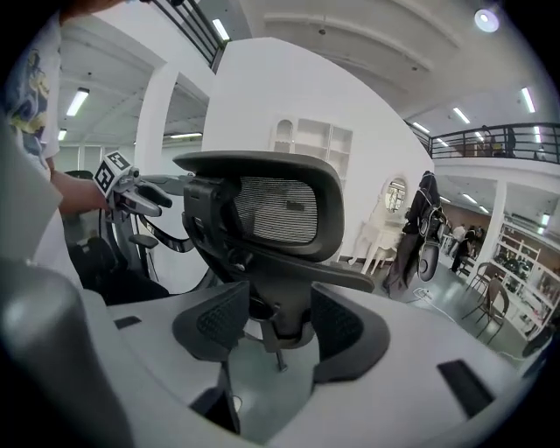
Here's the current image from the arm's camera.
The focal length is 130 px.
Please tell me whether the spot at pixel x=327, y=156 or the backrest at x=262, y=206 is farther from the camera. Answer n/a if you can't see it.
the spot at pixel x=327, y=156
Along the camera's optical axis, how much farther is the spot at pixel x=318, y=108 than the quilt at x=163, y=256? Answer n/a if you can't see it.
n/a
